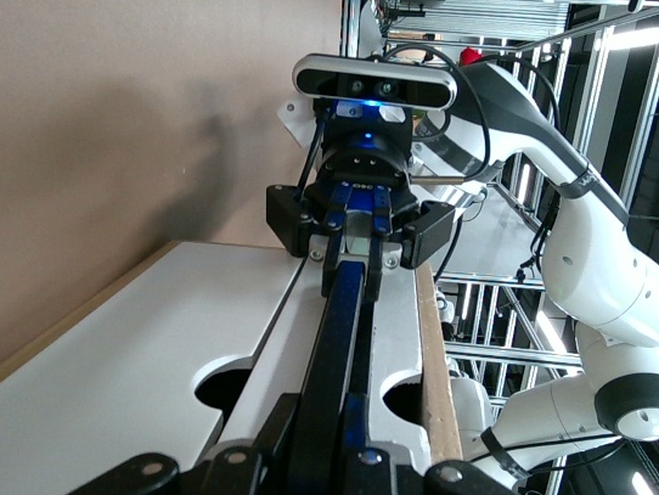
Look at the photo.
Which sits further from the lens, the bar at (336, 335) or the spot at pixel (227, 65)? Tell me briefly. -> The spot at pixel (227, 65) lies farther out.
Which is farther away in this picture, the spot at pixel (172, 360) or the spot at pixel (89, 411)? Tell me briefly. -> The spot at pixel (172, 360) is more distant.
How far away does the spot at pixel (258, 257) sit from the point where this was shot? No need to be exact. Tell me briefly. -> 34 cm or so.
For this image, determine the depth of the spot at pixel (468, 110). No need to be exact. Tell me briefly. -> Its depth is about 45 cm.
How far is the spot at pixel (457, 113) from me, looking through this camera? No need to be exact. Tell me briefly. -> I'd say 45 cm.
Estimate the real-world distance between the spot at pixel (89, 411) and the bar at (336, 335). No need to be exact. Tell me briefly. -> Straight line: 11 cm.
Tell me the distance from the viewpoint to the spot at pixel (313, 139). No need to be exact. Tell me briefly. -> 35 cm from the camera.
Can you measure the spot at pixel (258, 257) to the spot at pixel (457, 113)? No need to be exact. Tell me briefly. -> Looks like 25 cm.
